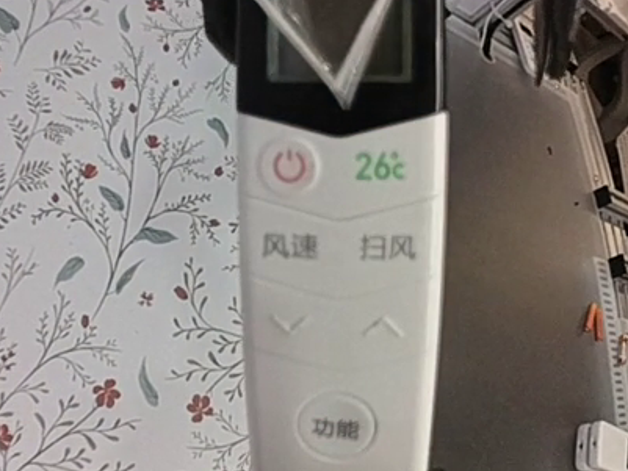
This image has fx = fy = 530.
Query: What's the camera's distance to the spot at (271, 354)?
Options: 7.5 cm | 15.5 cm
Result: 7.5 cm
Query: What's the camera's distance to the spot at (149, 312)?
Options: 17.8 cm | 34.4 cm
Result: 34.4 cm
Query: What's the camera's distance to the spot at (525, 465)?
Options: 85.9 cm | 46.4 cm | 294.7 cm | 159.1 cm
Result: 46.4 cm
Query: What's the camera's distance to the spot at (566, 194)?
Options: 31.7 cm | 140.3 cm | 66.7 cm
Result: 66.7 cm
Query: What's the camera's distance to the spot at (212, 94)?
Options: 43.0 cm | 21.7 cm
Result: 43.0 cm
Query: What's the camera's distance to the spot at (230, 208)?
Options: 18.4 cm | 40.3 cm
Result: 40.3 cm
